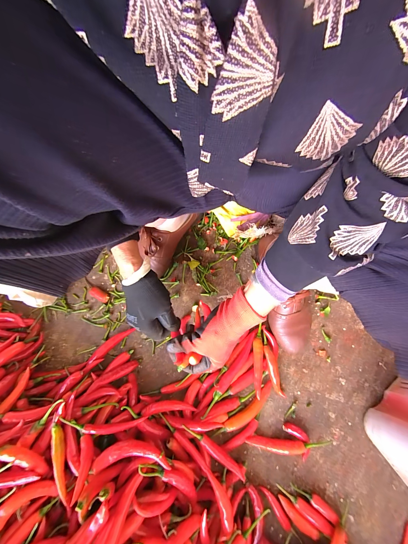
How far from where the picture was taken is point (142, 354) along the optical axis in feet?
1.46

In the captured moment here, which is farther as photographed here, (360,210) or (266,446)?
(266,446)

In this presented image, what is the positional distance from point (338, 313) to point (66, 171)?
0.53 meters

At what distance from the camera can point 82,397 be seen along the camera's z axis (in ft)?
1.25

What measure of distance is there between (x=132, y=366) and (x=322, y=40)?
1.550 ft

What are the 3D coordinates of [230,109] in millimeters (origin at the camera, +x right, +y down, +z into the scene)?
(14, -87, 118)

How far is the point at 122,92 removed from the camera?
133mm

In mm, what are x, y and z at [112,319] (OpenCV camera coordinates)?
(-191, 98, 458)

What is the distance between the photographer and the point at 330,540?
0.36m

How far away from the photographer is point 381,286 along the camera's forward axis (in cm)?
24.8

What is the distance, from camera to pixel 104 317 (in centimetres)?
45.8

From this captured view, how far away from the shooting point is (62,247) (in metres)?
0.14

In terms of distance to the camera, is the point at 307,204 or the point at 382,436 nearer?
the point at 307,204

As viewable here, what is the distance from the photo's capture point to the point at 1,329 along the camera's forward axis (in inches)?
16.62

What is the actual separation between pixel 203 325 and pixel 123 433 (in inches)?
9.70

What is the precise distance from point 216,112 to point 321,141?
72mm

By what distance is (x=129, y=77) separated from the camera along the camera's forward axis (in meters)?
0.12

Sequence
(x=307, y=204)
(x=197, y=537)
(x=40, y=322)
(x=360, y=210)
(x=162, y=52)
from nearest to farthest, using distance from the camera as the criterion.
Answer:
1. (x=162, y=52)
2. (x=360, y=210)
3. (x=307, y=204)
4. (x=197, y=537)
5. (x=40, y=322)

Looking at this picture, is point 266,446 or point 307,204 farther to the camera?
point 266,446

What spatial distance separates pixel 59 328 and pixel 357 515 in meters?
0.65

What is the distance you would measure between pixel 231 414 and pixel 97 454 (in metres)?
0.23

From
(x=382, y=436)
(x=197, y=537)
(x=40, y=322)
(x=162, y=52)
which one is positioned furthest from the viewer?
(x=40, y=322)

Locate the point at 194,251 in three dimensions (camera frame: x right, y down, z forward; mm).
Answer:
(-22, -47, 501)
